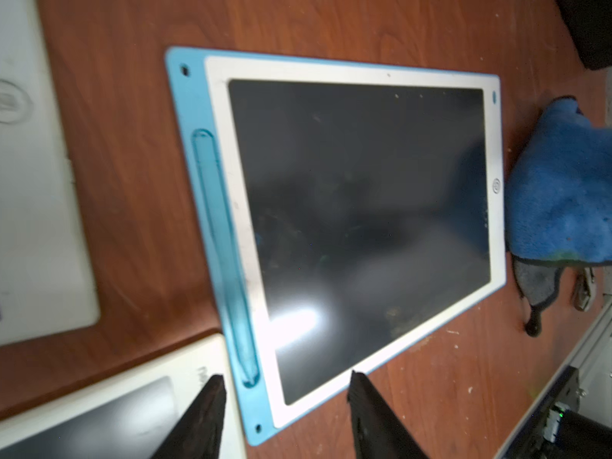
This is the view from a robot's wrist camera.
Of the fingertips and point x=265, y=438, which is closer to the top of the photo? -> the fingertips
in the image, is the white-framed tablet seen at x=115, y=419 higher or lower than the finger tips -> lower
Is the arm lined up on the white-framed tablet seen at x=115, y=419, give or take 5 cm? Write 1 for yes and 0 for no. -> 0
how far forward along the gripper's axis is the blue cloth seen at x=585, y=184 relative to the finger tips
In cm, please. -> 16.8 cm
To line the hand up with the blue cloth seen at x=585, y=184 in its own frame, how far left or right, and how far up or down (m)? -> right by 0.271 m, up by 0.022 m
